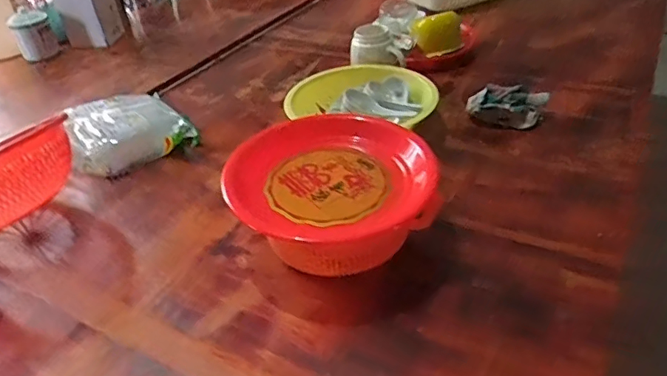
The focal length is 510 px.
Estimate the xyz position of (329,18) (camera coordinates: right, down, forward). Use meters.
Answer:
(-0.011, -0.453, 1.369)

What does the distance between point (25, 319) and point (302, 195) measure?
14.89 inches

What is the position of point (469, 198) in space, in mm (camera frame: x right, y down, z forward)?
(195, 15, 732)

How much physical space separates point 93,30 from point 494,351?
1224 millimetres

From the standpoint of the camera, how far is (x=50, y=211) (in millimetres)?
799

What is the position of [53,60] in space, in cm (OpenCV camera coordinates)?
(-70.1, -32.0, 128.7)

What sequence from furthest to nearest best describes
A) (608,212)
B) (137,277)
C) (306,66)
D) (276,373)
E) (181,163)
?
(306,66), (181,163), (608,212), (137,277), (276,373)

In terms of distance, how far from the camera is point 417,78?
2.921 feet

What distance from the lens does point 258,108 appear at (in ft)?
3.098

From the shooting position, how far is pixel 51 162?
0.683 metres

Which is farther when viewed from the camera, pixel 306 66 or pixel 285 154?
pixel 306 66

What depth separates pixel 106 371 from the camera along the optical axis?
54.7 cm

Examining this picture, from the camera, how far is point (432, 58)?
42.45 inches

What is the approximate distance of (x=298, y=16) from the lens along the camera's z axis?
55.70 inches

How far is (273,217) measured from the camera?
1.938 feet

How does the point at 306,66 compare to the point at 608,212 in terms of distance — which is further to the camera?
the point at 306,66

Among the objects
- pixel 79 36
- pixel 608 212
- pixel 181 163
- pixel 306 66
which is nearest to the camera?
pixel 608 212

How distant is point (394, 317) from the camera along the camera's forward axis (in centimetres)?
56.9

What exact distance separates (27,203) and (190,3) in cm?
111.6

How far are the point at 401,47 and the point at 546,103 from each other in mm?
329

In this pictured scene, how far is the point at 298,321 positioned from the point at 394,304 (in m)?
0.110

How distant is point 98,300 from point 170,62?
27.69 inches
